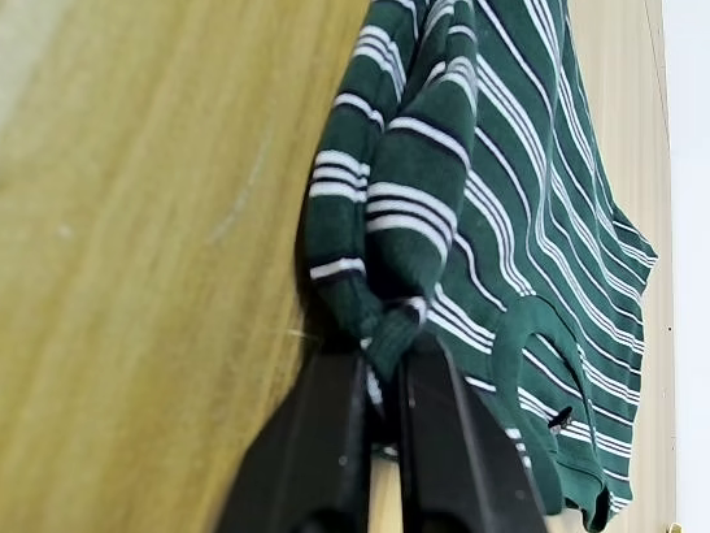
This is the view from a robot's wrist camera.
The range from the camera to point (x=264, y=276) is 8.3 centimetres.
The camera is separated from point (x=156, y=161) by 6.9 centimetres.
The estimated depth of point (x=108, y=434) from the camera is 5.8 centimetres.
